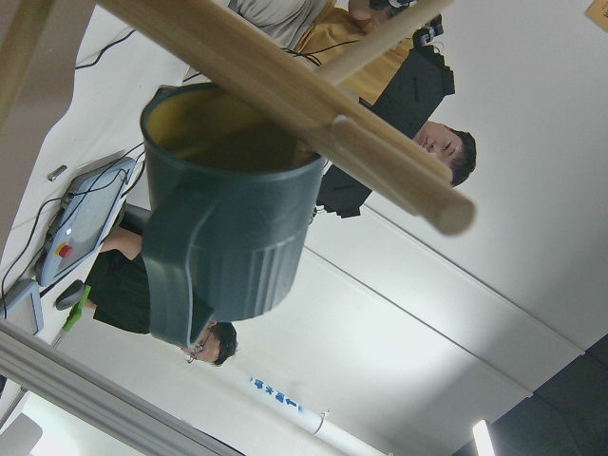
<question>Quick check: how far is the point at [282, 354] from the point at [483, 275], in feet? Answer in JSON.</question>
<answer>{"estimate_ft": 4.6}</answer>
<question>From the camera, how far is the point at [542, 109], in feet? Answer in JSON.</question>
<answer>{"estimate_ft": 7.3}</answer>
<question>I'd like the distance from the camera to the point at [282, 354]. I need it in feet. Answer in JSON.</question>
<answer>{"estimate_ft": 9.9}</answer>
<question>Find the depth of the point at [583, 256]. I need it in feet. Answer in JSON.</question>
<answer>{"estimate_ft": 8.3}</answer>
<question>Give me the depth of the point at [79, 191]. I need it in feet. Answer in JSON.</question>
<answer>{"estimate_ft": 2.9}</answer>
